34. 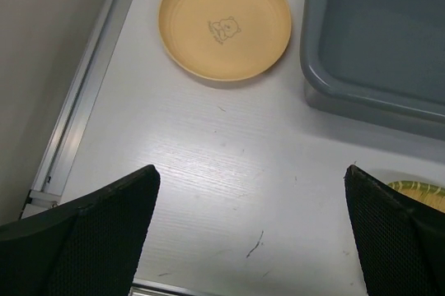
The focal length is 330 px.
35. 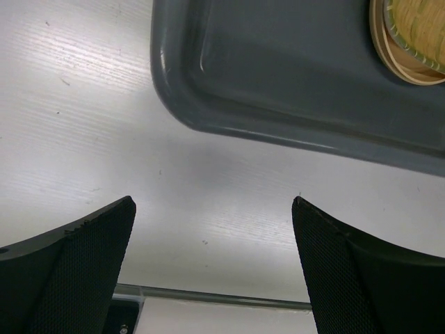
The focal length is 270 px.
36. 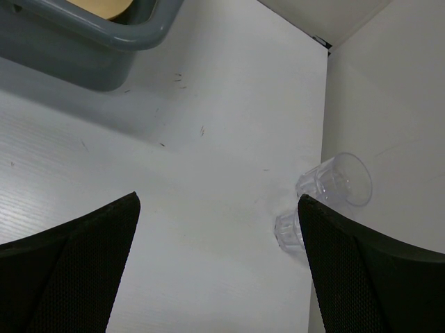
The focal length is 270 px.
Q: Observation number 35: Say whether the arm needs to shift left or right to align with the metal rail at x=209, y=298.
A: left
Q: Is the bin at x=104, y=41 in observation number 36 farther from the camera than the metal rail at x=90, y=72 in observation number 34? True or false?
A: false
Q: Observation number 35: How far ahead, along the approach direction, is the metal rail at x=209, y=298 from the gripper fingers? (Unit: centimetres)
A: 3.1 cm
